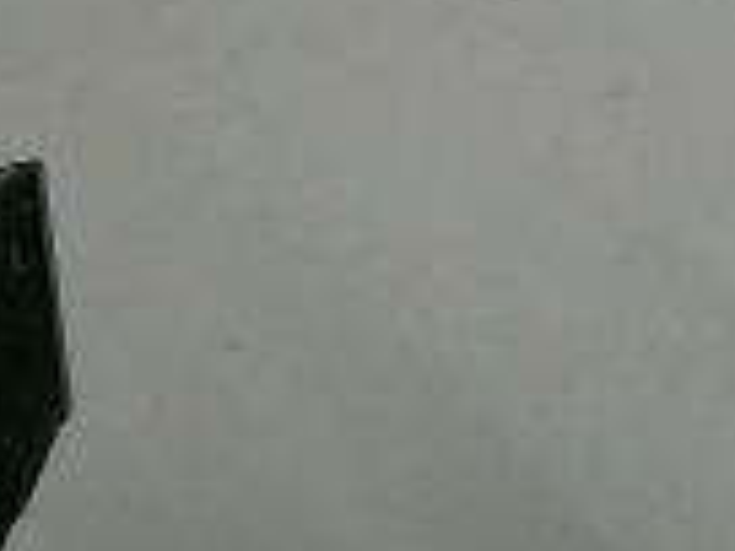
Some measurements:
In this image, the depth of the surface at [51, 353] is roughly 0.102 m.
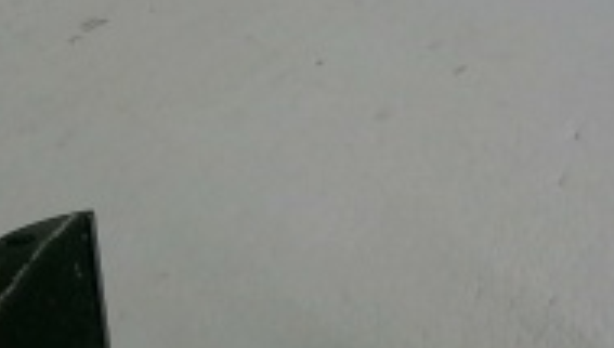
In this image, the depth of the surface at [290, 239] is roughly 0.179 m.
